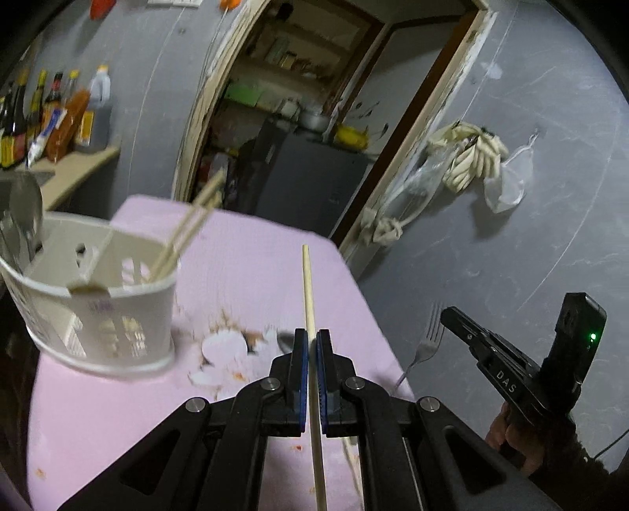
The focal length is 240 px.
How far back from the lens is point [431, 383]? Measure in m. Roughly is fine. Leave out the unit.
0.70

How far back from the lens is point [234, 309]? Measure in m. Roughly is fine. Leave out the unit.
0.30

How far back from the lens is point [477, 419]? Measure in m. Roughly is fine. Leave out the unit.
0.50

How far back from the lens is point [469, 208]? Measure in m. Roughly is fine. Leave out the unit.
0.66

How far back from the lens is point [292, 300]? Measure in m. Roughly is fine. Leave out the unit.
0.36

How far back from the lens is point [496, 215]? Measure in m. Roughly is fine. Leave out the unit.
0.57

